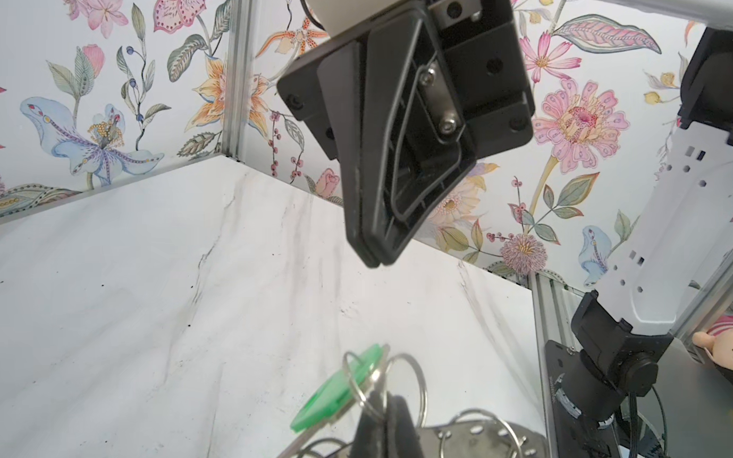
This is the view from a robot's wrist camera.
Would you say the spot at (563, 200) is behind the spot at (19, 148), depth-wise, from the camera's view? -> yes
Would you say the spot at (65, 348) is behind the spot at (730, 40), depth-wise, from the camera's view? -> yes
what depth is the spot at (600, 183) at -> 0.630 meters
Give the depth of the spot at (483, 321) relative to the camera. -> 0.553 meters
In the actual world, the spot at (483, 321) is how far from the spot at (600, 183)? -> 0.334 meters
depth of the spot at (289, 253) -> 0.576 meters
